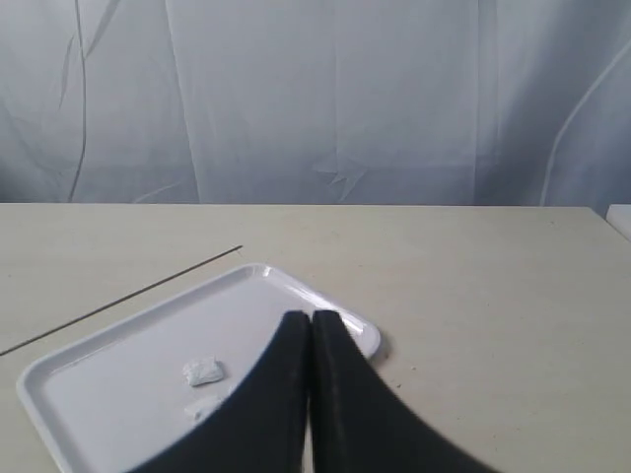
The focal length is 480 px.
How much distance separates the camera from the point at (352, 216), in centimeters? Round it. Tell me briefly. About 68 cm from the camera.
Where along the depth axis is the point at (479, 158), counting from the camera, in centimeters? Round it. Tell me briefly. It's roughly 77 cm from the lens.
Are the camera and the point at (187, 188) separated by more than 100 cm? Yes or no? no
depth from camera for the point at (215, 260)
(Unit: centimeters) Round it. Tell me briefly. Estimated at 57 cm.
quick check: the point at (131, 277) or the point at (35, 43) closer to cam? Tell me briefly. The point at (131, 277), it seems.
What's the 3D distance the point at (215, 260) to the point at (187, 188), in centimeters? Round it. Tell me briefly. About 31 cm apart.
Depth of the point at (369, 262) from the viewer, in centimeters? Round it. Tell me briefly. Depth: 56 cm.
